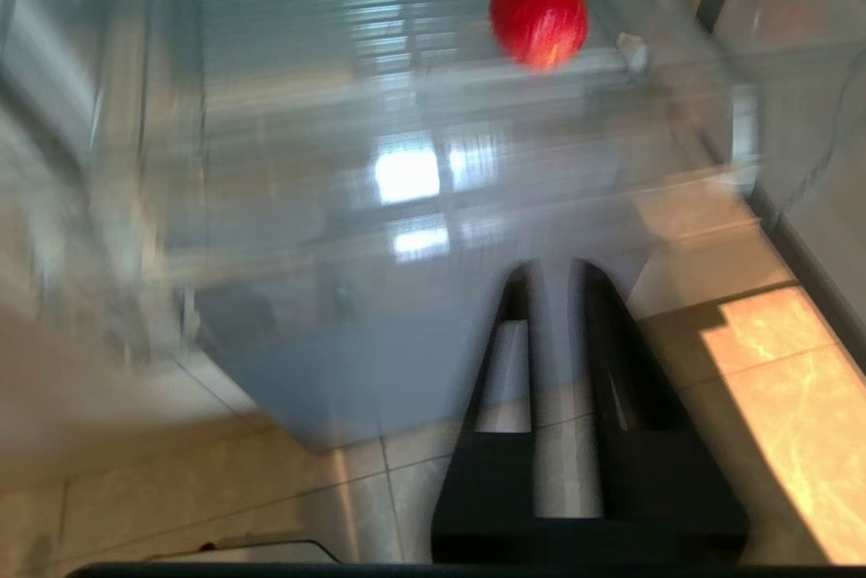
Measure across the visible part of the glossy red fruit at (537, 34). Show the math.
Actual size ≈ 7.8 cm
Edge pixels: (495, 34), (586, 34)
Size in pixels = 586 − 495 = 91 px
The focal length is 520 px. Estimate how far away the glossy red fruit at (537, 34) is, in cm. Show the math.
Distance = focal length × actual size ÷ size in pixels = 520 × 7.8 ÷ 91 = 44.6 cm
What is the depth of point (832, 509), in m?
1.13
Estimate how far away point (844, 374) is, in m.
1.30
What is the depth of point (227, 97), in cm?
45.2
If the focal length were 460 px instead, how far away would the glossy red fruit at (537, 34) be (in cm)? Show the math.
Distance = focal length × actual size ÷ size in pixels = 460 × 7.8 ÷ 91 = 39.4 cm
